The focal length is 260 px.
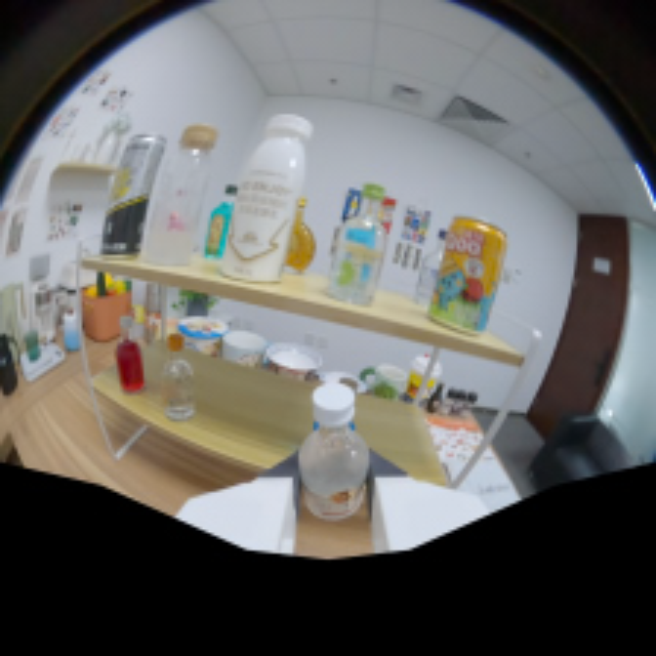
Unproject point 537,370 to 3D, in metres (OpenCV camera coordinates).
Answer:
(2.284, 0.444, 2.056)

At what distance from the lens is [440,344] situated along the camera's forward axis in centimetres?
17.1

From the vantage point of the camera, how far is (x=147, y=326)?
642 mm

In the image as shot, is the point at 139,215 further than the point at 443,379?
No

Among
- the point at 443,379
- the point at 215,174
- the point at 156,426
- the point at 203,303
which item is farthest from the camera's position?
the point at 443,379

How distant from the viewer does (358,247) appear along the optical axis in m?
0.179

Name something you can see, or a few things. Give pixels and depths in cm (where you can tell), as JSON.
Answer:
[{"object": "small clear bottle", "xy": [180, 388]}, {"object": "clear jar", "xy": [183, 197]}, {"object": "two-tier wooden shelf", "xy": [396, 311]}, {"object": "tall white bottle", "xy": [270, 197], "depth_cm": 16.7}, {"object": "dark tin", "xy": [133, 197], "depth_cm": 17.4}, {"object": "terracotta pot", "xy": [103, 314]}]

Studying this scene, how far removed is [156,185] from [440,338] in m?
1.478

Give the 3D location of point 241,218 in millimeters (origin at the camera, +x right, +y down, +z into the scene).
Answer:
(-65, -84, 171)

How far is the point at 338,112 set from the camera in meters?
1.563

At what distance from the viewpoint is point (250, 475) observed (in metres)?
0.363

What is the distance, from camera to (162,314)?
1.302 feet

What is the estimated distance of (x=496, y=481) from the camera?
39.0cm

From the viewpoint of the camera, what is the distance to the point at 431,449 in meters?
0.293

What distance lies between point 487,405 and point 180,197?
9.330 feet

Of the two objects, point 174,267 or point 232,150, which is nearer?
point 174,267

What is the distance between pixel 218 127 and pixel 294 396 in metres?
1.842

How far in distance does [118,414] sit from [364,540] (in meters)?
0.510
